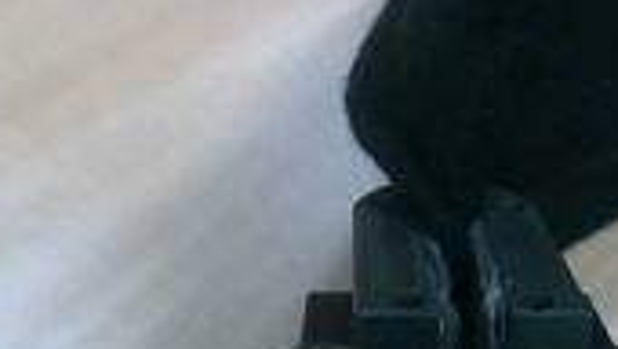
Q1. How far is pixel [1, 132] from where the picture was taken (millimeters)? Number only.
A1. 162

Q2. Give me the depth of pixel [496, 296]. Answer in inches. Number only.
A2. 3.2

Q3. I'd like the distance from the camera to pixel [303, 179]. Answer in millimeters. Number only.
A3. 163

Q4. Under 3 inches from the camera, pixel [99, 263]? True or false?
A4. false

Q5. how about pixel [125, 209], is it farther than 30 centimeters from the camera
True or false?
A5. false

